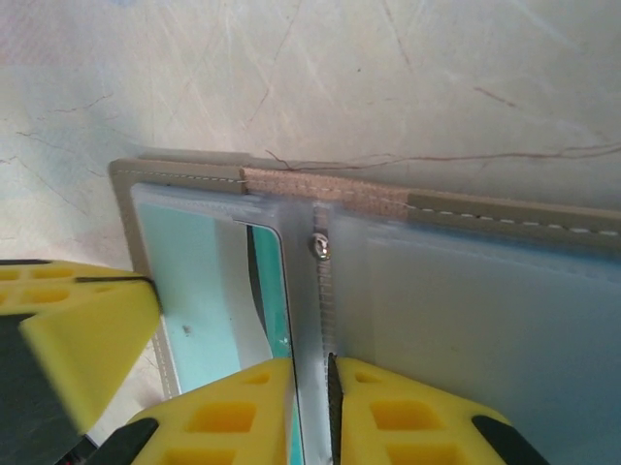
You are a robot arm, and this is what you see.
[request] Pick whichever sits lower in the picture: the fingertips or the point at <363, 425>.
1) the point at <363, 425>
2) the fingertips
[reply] 1
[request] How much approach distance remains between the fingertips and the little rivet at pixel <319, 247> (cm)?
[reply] 0.5 cm.
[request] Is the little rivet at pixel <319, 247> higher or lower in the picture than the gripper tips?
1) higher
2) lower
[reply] 1
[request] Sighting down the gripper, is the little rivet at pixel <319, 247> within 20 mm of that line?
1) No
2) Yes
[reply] 1
